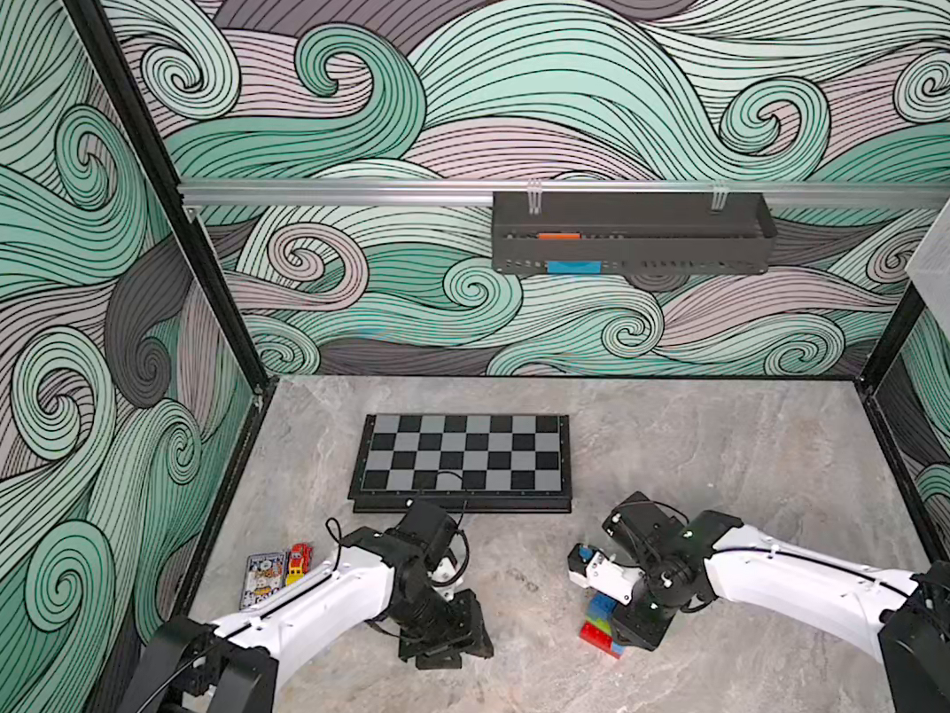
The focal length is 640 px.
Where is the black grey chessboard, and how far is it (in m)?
(499, 463), 1.057 m
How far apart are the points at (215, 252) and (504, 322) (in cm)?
49.7
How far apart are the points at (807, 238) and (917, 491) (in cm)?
48.2
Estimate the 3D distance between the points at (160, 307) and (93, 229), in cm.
16.6
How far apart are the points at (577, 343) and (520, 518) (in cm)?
37.6
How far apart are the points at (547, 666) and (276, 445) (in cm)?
61.7
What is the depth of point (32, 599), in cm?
71.7
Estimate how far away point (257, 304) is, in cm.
115.0
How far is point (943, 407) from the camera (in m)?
1.068
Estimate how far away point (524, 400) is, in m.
1.211
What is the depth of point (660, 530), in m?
0.712
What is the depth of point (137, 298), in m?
0.911
